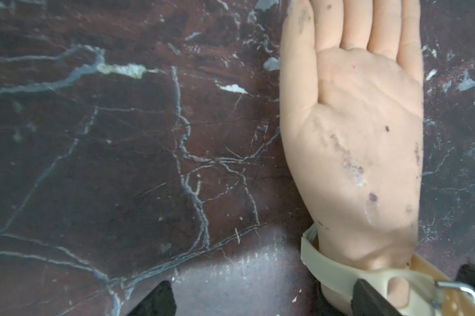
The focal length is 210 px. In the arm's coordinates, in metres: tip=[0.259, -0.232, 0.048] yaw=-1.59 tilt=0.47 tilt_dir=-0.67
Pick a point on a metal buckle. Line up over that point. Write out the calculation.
Metal buckle: pixel (458, 286)
Where the gripper would land: (245, 252)
Gap right in the image ≈ 0.072 m
Gap up in the image ≈ 0.006 m (measured in the arm's xy plane; from this camera angle, the point appears below the landing spot)
Image right, in the arm's axes = (cos(yaw), sin(yaw)) = (cos(-1.59), sin(-1.59)) = (-0.019, -1.000)
Image up, in the arm's axes = (-sin(yaw), cos(yaw)) = (1.000, -0.019)
Move = gap right × image right + gap up × image up = 0.072 × (-0.019, -1.000) + 0.006 × (1.000, -0.019) = (0.005, -0.072) m
Goal = tip + move = (0.259, -0.232) + (0.005, -0.072) = (0.264, -0.304) m
Length of the move = √(0.005² + (-0.072)²) = 0.072 m
Lined up to begin with (within 0.02 m)? 0.072 ≥ 0.02, so no
